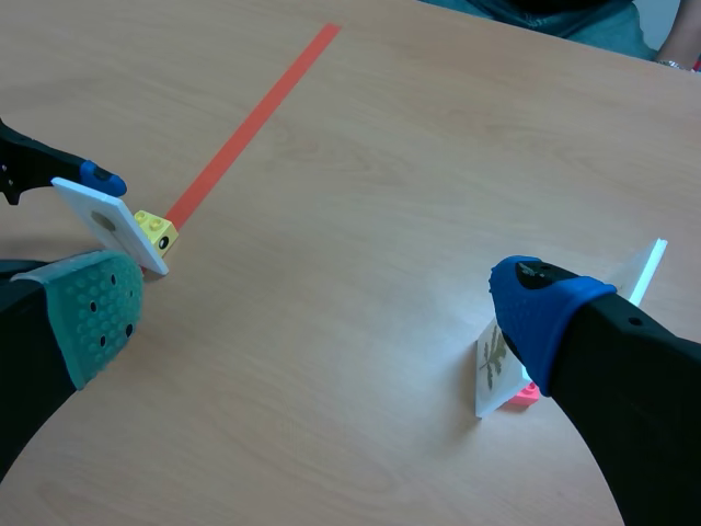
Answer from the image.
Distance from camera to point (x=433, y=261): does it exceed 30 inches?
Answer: no
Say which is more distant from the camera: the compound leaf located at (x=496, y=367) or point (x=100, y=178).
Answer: point (x=100, y=178)
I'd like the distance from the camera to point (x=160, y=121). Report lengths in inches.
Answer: 17.0
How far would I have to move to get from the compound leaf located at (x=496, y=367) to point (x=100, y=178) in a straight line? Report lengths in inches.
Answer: 11.9
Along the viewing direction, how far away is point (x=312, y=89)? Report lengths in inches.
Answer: 18.2
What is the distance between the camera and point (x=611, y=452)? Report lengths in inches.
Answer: 3.1
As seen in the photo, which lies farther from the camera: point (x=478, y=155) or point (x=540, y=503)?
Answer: point (x=478, y=155)
